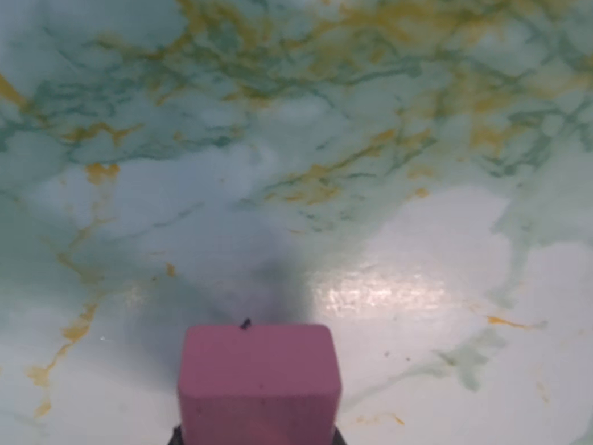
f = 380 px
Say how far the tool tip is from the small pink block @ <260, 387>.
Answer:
~1.5 in
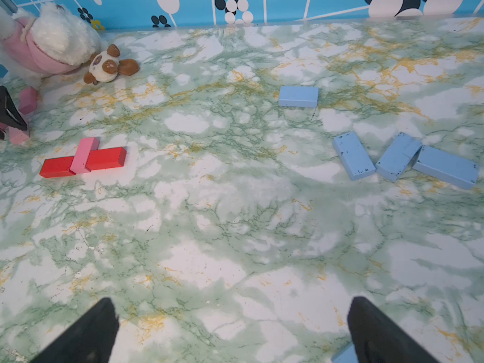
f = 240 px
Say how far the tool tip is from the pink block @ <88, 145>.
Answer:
~16.5 in
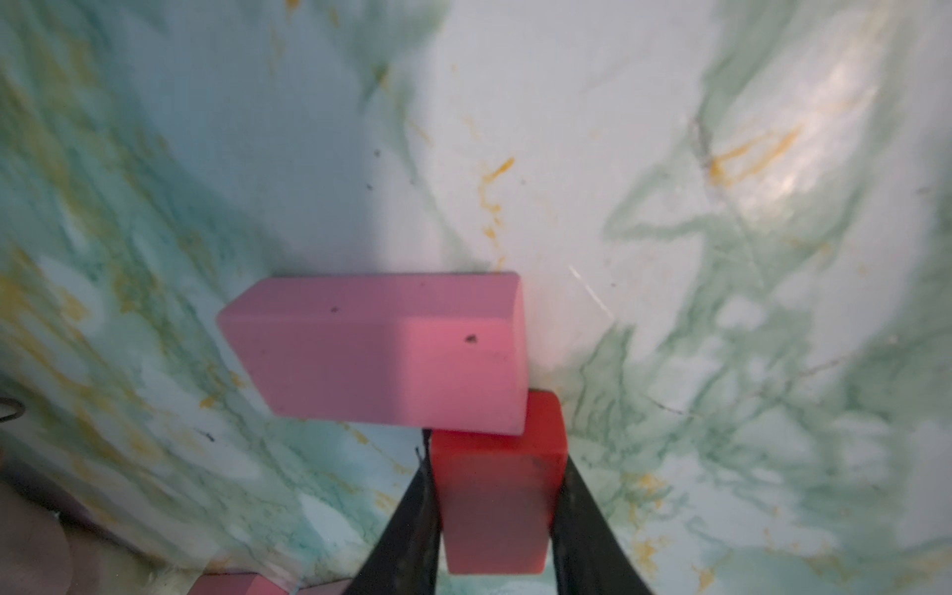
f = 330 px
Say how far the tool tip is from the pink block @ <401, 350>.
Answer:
~2.1 in
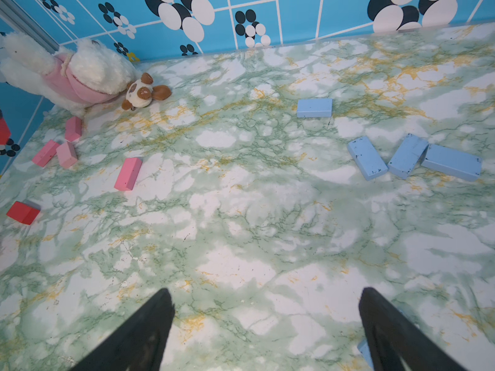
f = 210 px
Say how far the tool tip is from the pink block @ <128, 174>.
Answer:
~15.4 in
